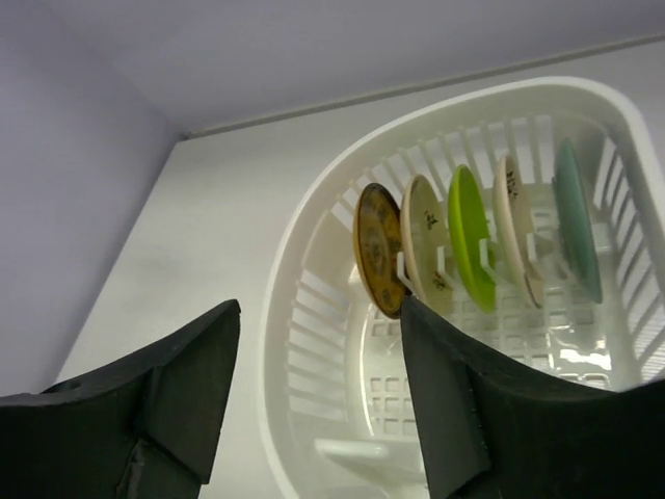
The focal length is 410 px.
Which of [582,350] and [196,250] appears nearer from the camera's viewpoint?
[582,350]

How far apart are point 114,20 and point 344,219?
0.65m

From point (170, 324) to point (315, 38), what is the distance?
53.5cm

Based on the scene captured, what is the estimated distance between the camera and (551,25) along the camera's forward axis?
0.56 meters

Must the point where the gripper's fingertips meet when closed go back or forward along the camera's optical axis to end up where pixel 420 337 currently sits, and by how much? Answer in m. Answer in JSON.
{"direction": "back", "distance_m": 0.030}

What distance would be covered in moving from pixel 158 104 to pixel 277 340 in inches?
31.14

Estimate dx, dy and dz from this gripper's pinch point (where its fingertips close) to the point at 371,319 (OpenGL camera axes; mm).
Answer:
(51, -63, -356)

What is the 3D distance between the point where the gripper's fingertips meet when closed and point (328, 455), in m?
0.26

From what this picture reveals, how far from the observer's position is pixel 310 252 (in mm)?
444

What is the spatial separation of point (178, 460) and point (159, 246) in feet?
2.55

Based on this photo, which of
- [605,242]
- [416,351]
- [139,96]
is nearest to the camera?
[416,351]

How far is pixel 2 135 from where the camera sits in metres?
0.71

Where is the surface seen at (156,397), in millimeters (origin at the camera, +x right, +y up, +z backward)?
(-35, -28, -80)

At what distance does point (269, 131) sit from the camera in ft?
2.72

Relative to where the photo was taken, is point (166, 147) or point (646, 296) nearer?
point (646, 296)

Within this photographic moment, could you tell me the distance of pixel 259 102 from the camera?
0.86m

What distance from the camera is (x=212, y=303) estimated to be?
25.94 inches

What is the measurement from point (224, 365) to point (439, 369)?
0.220 ft

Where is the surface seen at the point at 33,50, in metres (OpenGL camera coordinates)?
(-0.555, 0.373, -0.750)

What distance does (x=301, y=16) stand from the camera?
657 millimetres

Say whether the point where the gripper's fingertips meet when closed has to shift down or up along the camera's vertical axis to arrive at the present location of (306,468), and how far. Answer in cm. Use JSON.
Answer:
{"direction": "down", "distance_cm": 15.3}

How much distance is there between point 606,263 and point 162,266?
693 millimetres

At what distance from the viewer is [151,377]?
80 millimetres

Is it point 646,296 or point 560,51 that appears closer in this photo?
point 646,296

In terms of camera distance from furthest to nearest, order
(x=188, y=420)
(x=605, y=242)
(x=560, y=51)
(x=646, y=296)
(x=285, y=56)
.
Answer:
(x=285, y=56) > (x=560, y=51) > (x=605, y=242) > (x=646, y=296) > (x=188, y=420)

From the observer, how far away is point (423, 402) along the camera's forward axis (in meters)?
0.12

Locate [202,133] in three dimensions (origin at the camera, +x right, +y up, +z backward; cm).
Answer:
(-31.8, 28.6, -98.4)
